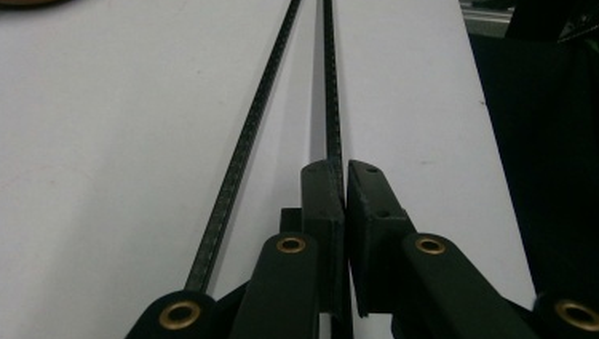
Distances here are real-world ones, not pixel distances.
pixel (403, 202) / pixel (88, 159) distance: 4.7 inches
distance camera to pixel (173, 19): 6.9 inches
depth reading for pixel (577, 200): 8.3 inches
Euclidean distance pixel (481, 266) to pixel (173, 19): 6.9 inches
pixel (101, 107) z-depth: 5.7 inches
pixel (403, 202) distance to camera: 4.9 inches
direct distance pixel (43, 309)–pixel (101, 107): 3.1 inches
